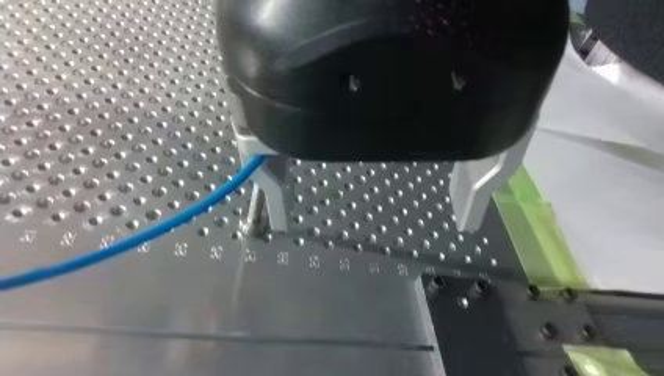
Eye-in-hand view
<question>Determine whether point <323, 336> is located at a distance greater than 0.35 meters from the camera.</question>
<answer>No</answer>
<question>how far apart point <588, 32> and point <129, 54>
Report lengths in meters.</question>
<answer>Somewhere around 0.764 meters.</answer>
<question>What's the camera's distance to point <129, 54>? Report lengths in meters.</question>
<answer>It's 0.407 meters away.</answer>
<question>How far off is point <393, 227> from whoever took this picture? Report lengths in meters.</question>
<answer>It's roughly 0.338 meters from the lens.</answer>
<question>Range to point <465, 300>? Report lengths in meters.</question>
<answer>Maybe 0.301 meters.</answer>
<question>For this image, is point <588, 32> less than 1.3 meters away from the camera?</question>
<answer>Yes</answer>
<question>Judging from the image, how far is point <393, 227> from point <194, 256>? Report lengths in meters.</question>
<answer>The distance is about 0.138 meters.</answer>
